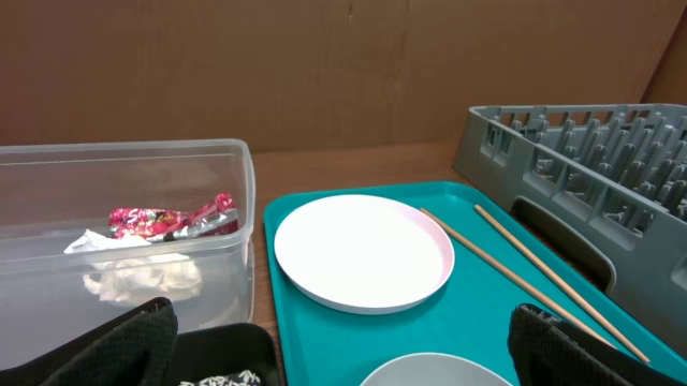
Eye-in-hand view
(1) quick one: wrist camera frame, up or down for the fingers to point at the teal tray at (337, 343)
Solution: down
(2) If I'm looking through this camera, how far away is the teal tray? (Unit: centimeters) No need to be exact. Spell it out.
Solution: twenty-eight centimetres
